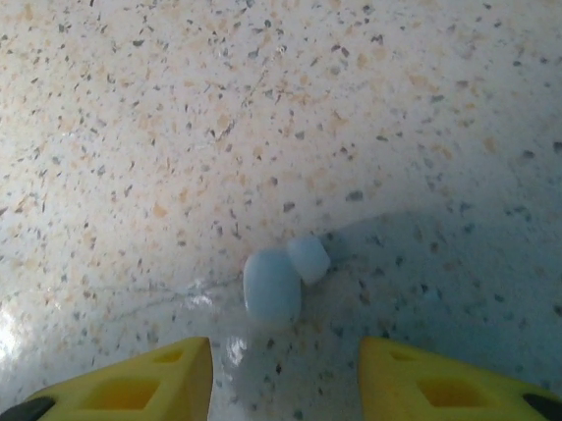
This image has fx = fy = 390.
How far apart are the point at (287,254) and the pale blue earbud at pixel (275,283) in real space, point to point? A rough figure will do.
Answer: About 9 mm
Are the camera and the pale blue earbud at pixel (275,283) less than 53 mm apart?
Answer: No
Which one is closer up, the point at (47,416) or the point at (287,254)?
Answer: The point at (47,416)
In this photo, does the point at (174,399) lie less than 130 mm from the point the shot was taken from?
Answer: Yes
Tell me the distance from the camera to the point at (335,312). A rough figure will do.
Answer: About 102 mm
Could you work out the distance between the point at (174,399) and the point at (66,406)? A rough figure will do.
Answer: About 17 mm
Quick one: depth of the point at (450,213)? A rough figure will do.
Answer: About 96 mm
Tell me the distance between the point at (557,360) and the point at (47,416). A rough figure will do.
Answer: About 103 mm
